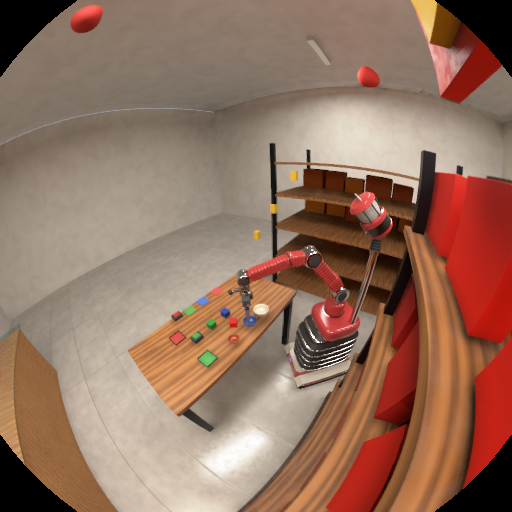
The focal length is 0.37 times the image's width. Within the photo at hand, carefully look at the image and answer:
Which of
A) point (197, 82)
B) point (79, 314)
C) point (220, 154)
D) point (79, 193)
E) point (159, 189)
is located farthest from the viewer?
point (220, 154)

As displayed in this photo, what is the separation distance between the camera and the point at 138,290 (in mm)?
2942

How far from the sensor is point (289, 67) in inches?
91.64

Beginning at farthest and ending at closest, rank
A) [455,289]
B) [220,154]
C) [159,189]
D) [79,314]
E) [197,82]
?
[220,154], [159,189], [197,82], [79,314], [455,289]

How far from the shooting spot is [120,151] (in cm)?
348.7

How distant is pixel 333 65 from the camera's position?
6.560 ft

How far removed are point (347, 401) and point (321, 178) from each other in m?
2.88

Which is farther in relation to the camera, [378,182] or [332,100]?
[332,100]

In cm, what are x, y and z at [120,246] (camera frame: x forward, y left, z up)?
(428.9, 377.2, 26.4)

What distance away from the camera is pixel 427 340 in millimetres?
168

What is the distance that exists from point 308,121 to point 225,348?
5.15 meters

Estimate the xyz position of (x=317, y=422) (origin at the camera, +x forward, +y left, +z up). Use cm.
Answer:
(87.7, -41.9, -113.6)

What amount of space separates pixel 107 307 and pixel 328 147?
5.88 m

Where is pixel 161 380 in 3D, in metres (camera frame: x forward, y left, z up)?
(0.880, 0.583, -0.769)

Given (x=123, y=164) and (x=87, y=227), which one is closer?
(x=87, y=227)

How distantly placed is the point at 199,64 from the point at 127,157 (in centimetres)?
307.0

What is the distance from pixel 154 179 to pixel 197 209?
1.96m

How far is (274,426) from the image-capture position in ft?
3.76

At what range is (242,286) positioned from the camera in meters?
1.02

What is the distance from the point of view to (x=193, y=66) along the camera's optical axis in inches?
80.14

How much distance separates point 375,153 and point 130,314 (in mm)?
5846

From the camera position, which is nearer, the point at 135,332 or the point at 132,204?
the point at 135,332

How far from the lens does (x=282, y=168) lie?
4.93m
